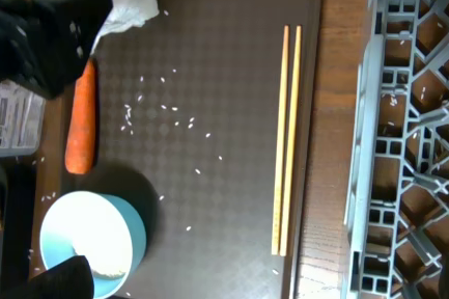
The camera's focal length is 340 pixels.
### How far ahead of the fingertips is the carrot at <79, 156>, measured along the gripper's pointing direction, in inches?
11.1 inches in the pointing direction.

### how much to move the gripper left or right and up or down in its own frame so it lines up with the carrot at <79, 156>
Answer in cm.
Go 22.1 centimetres to the left and 8.7 centimetres down.

